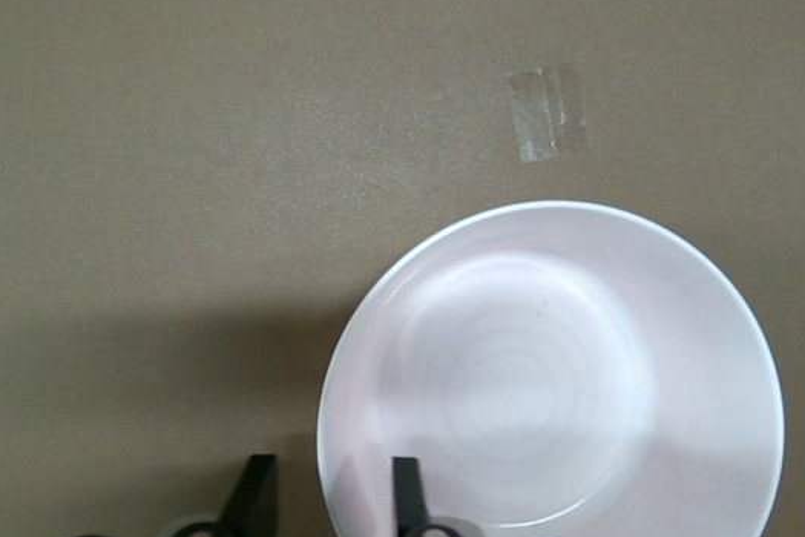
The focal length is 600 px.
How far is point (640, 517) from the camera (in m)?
0.181
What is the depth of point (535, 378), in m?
0.193
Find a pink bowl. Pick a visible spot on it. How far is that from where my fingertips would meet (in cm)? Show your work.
Where the fingertips would meet: at (332, 490), depth ≈ 16.4 cm
Pink bowl: at (549, 399), depth ≈ 19.3 cm
Forward = object depth − fingertip depth = 19.3 − 16.4 = 2.9 cm
Right of the fingertips ≈ 6.9 cm
Down from the fingertips ≈ -1.9 cm
Straight-line distance = √(forward² + right² + down²) = √(2.9² + 6.9² + (-1.9)²) = 7.7 cm
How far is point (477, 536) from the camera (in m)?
0.181
